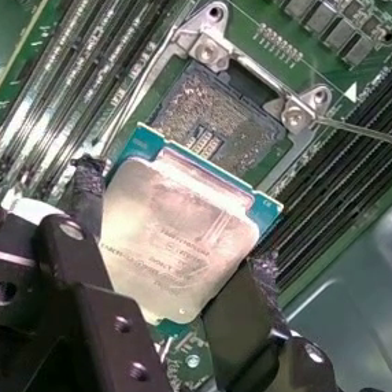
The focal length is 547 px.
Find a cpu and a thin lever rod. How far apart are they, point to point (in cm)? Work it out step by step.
Cpu: pixel (187, 245), depth ~ 14.4 cm
Thin lever rod: pixel (378, 135), depth ~ 23.2 cm
Offset in the image plane ~ 10.7 cm
Depth offset = 23.2 - 14.4 = 8.8 cm
Straight-line distance = sqrt(offset in the image plane**2 + depth offset**2) = sqrt(10.7**2 + 8.8**2) = 13.9 cm
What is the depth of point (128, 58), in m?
0.218
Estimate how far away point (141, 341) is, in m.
0.085
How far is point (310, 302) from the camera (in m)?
0.272
